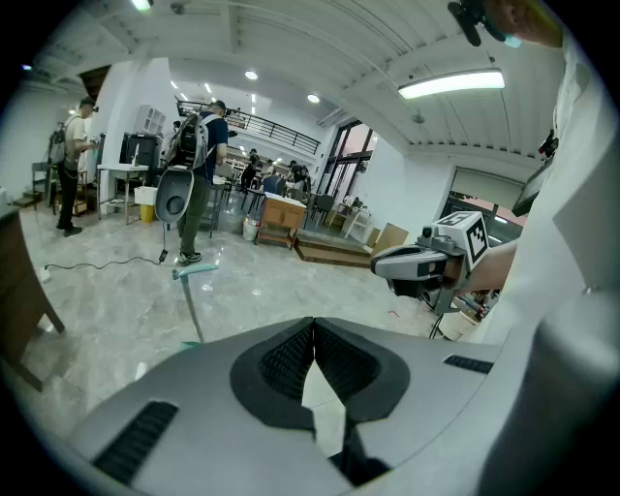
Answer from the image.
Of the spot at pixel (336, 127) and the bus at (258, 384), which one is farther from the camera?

can't see any bus

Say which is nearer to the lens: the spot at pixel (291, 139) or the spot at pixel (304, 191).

spot at pixel (304, 191)

